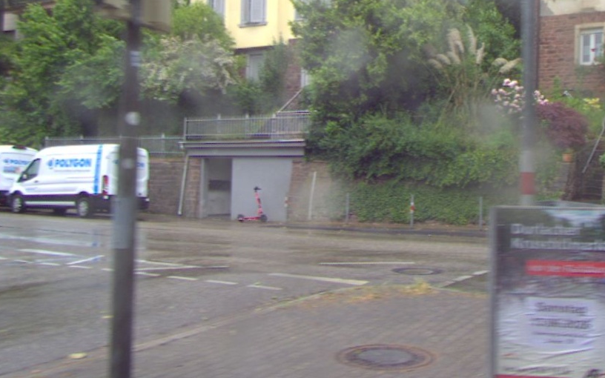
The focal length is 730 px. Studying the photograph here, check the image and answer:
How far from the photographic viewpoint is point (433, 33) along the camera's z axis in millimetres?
27425

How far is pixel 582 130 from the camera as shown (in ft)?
77.8

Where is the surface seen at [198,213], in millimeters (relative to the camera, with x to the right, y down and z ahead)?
(-3882, 883, 27939)

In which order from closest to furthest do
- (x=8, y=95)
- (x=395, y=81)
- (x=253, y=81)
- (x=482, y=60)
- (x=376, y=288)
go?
(x=376, y=288) < (x=395, y=81) < (x=482, y=60) < (x=253, y=81) < (x=8, y=95)

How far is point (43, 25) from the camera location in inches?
1273

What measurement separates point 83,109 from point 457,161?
20.1 meters

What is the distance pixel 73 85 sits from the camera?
105 ft

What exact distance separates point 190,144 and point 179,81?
96.8 inches

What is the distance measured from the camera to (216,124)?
101 feet

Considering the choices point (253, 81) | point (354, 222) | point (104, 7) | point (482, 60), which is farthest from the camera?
point (253, 81)

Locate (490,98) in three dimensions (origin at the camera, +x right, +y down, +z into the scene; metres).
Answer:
(7.68, -3.54, 29.14)

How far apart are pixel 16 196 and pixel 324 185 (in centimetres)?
1155

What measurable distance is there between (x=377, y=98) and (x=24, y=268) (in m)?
16.6

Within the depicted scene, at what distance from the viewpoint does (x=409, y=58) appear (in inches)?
970

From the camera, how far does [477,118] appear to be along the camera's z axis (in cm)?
2451

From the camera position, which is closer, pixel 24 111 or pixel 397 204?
pixel 397 204

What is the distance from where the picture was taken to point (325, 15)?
25.5 metres

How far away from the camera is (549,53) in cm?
2822

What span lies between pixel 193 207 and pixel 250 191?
2.69 meters

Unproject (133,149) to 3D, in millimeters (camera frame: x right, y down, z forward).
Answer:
(-5871, -1349, 25979)

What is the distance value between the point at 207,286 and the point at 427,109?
17.0 metres

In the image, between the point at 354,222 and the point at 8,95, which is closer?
the point at 354,222

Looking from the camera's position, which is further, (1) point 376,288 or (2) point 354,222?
(2) point 354,222
